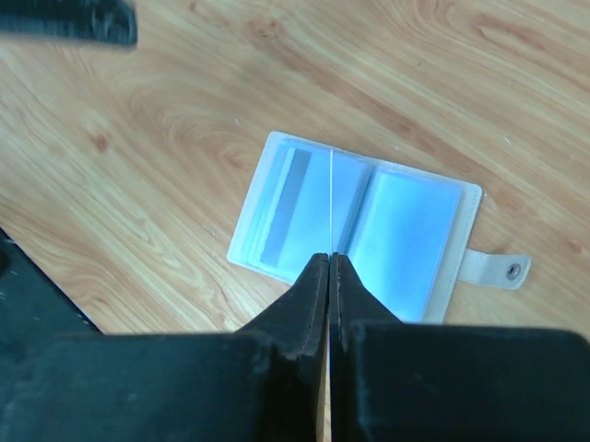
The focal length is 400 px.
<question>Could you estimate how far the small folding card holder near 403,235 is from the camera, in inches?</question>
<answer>10.1 in</answer>
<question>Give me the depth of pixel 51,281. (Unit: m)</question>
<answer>0.348 m</answer>
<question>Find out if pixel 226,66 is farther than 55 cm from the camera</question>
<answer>no</answer>
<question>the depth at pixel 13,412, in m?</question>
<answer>0.033 m</answer>
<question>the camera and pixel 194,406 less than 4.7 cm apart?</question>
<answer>yes</answer>
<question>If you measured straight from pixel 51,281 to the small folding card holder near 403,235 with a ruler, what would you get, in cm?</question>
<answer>29.3 cm</answer>
